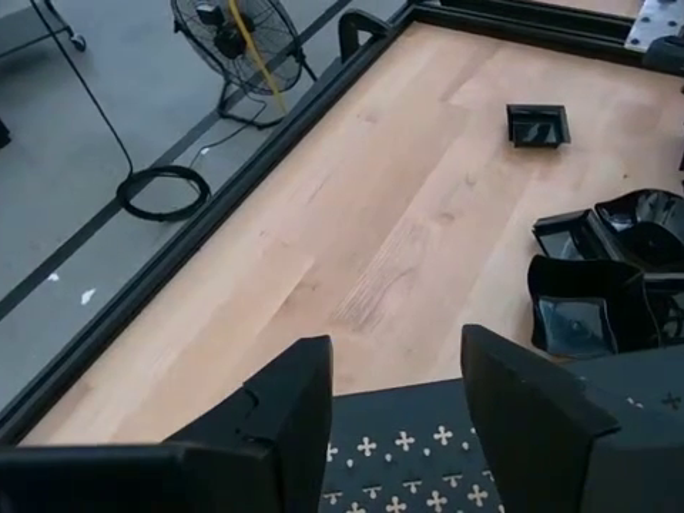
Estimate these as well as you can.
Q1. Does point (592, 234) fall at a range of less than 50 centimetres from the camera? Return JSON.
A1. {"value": true}

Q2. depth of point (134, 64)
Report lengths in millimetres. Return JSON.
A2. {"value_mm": 2443}

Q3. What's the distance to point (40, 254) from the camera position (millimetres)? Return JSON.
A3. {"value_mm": 1708}

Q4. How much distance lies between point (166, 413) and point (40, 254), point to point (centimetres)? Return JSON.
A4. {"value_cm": 165.6}

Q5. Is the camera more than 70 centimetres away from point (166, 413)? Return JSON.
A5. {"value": false}

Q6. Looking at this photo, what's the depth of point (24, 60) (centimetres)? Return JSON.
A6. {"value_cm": 259.2}

